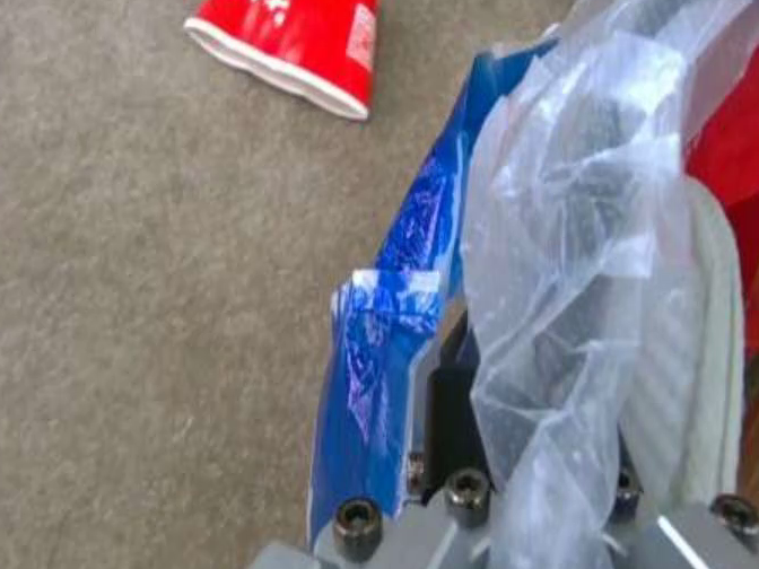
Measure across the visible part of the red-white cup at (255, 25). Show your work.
Actual size ≈ 15.4 cm
Opposite edges: (187, 19), (376, 36)
Size in the image = √((376 − 187)² + (36 − 19)²) = 190 px
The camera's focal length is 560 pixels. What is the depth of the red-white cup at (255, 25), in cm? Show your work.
Depth = focal length × actual size ÷ size in the image = 560 × 15.4 ÷ 190 = 45.4 cm
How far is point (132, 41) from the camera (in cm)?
45.4
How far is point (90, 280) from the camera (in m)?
0.39
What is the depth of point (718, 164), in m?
0.12
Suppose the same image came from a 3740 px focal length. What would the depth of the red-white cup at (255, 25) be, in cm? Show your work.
Depth = focal length × actual size ÷ size in the image = 3740 × 15.4 ÷ 190 = 303.1 cm
